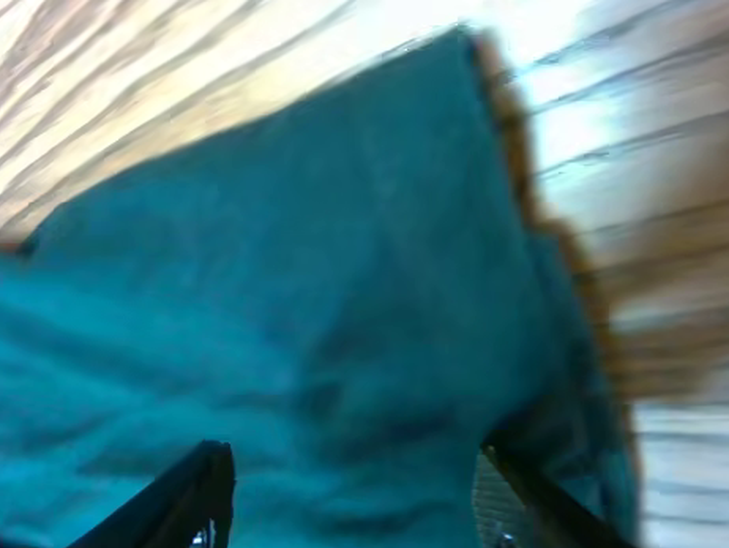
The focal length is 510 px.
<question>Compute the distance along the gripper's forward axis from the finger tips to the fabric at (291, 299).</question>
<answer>Projected onto the approach axis, the distance from the fingertips to the fabric at (291, 299) comes to 3.6 centimetres.</answer>
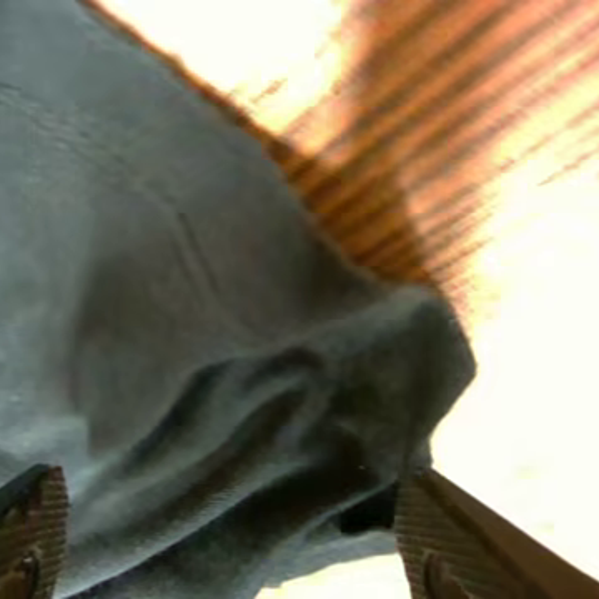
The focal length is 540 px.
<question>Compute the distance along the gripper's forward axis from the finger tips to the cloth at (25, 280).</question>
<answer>Projected onto the approach axis, the distance from the fingertips to the cloth at (25, 280) comes to 2.2 centimetres.</answer>
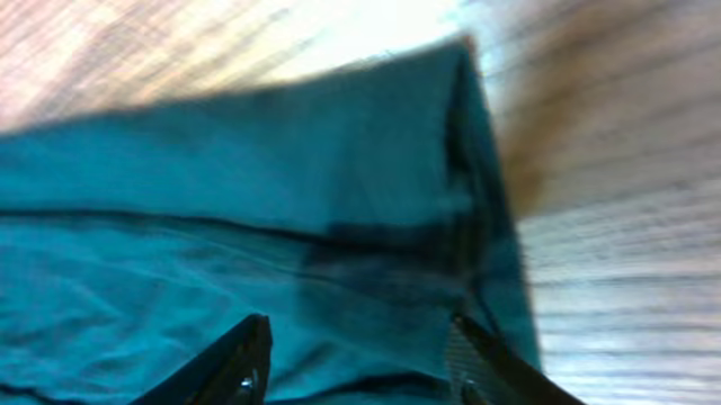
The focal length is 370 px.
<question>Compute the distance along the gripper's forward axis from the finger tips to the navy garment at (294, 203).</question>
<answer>Projected onto the approach axis, the distance from the fingertips to the navy garment at (294, 203) comes to 4.6 centimetres.</answer>
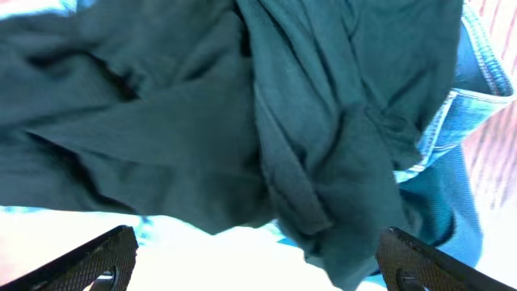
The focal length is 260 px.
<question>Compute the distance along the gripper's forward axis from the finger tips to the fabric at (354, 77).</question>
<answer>Projected onto the approach axis, the distance from the fingertips to the fabric at (354, 77) comes to 8.4 centimetres.</answer>
